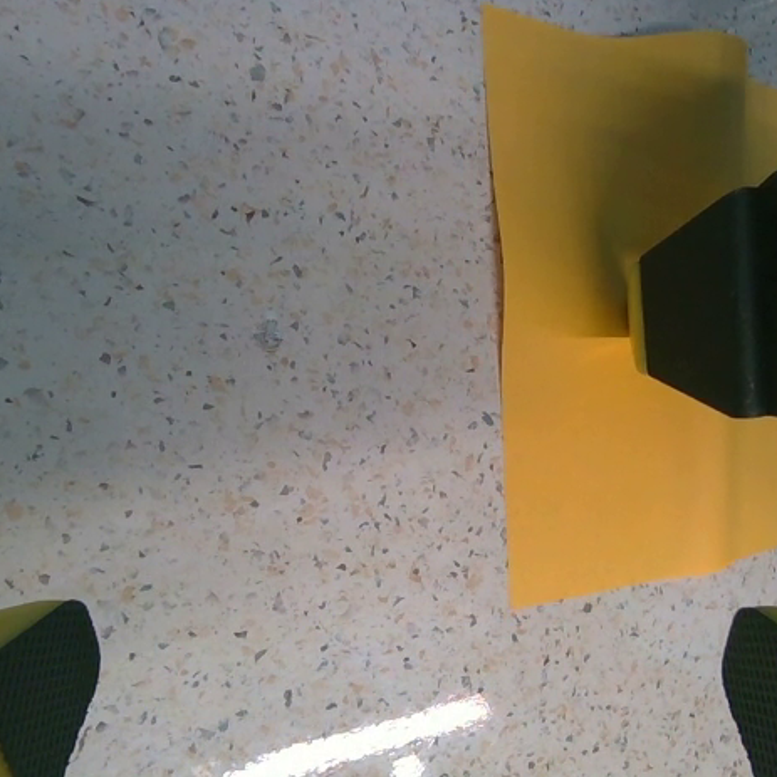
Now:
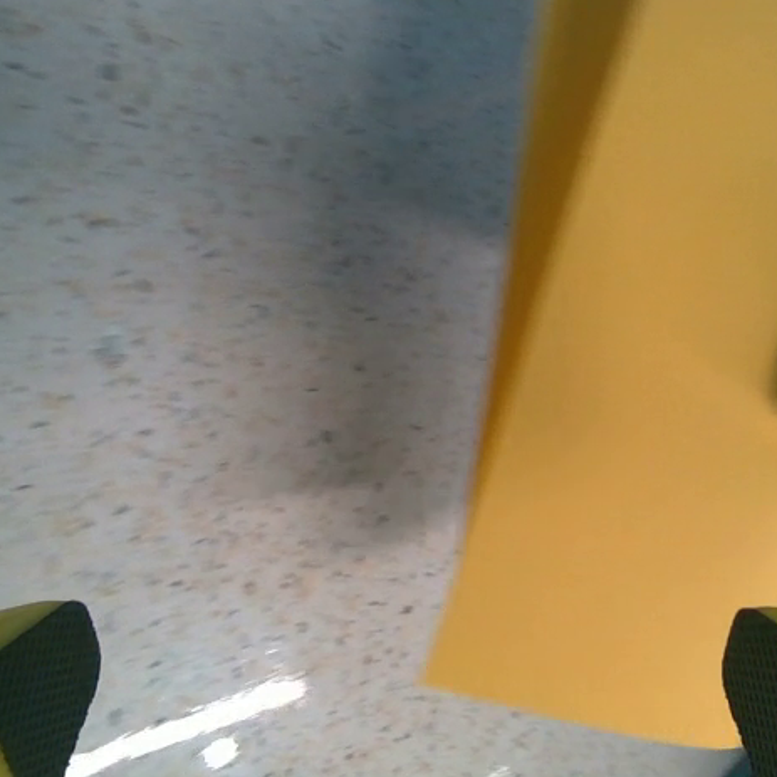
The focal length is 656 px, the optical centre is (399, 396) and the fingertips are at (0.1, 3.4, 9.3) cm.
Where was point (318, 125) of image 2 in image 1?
[459, 102]
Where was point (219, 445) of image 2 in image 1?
[377, 427]
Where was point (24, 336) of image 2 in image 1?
[191, 323]
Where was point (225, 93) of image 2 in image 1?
[365, 80]
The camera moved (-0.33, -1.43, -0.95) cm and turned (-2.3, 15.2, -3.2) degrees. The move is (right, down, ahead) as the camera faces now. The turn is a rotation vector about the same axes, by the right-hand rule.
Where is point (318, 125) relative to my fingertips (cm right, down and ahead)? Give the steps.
Same point in image 1: (459, 102)
Lens distortion: small
Without the rotation = (459, 102) rotated by (2.3, -15.2, 3.2) degrees = (301, 66)
Disparity in y = 66 - 125 = -59 px
Pixels from centre = 66 - 396 = -330 px
Depth = (focal length · move down - pixels from centre · move ahead) / disparity = (656 · (-1.43) - (-330) · (-0.95)) / (-59) = (-938.08 - 313.5) / (-59) = -1251.58 / (-59) = 21.2 cm
Right of the camera = (x - centre x) · depth / focal length = (318 - 399) · 21.2 / 656 = -2.6 cm
Down from the camera = (y - centre y) · depth / focal length = (125 - 396) · 21.2 / 656 = -8.8 cm
Offset = (right, down, depth) - fingertips = (-2.6, -8.8, 21.2) - (0.1, 3.4, 9.3) = (-2.7, -12.2, 11.9) cm
Between the fingers? no
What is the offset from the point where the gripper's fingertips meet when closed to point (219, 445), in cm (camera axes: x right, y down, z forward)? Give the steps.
Same point in image 1: (377, 427)
Lens distortion: small
Without the rotation = (377, 427) rotated by (2.3, -15.2, 3.2) degrees = (196, 395)
Disparity in y = 395 - 445 = -50 px
Pixels from centre = 395 - 396 = -1 px
Depth = (focal length · move down - pixels from centre · move ahead) / disparity = (656 · (-1.43) - (-1) · (-0.95)) / (-50) = (-938.08 - 0.95) / (-50) = -939.03 / (-50) = 18.8 cm
Right of the camera = (x - centre x) · depth / focal length = (219 - 399) · 18.8 / 656 = -5.2 cm
Down from the camera = (y - centre y) · depth / focal length = (445 - 396) · 18.8 / 656 = 1.4 cm
Offset = (right, down, depth) - fingertips = (-5.2, 1.4, 18.8) - (0.1, 3.4, 9.3) = (-5.3, -2.0, 9.5) cm
Between the fingers? no
